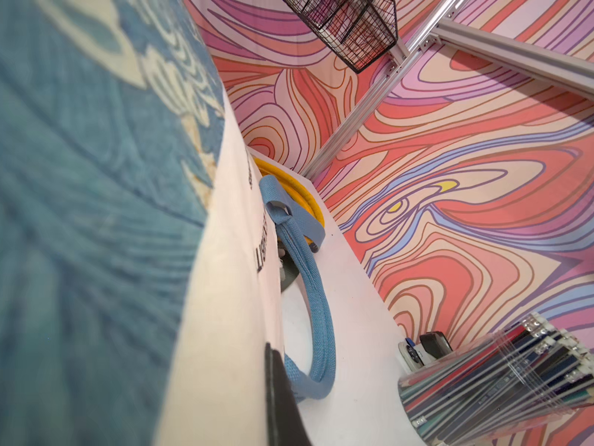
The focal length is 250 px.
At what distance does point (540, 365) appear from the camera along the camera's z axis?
0.938 ft

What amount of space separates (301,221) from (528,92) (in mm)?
498

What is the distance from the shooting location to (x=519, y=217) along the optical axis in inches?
18.94

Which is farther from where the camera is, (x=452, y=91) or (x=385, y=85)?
(x=385, y=85)

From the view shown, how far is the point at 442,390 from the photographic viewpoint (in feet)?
1.095

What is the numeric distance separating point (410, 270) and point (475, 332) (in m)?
0.140

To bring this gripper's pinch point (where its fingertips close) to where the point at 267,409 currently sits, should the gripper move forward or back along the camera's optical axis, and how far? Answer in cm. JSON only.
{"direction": "back", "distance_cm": 2.2}

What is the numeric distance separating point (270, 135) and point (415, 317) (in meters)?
0.538

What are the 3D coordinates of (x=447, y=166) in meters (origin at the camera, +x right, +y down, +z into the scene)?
(0.315, -0.112, 0.578)

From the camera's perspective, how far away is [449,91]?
616mm

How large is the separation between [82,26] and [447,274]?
592 millimetres

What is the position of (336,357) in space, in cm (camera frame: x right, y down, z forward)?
(4.3, 14.7, 30.1)

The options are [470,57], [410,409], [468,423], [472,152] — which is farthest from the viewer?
[470,57]

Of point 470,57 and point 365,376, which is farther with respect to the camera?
point 470,57

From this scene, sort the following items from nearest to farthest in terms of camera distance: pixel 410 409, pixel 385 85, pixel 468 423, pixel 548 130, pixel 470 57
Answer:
pixel 468 423
pixel 410 409
pixel 548 130
pixel 470 57
pixel 385 85

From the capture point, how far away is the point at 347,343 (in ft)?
1.187

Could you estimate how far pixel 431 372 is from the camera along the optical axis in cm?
35.8

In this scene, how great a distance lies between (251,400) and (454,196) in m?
0.593

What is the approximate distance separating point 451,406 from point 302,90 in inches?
25.18

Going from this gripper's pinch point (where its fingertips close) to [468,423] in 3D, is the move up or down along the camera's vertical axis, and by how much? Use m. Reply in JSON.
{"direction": "down", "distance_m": 0.164}

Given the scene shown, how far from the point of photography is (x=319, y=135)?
2.502 feet

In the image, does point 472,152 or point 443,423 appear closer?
point 443,423

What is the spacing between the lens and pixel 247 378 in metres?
0.069

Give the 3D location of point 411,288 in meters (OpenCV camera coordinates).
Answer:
(0.231, 0.127, 0.553)

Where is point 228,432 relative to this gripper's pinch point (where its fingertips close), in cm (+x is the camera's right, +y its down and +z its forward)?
(-0.5, -0.4, -3.6)

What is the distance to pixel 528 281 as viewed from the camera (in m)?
0.450

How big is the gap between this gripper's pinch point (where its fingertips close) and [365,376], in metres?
0.299
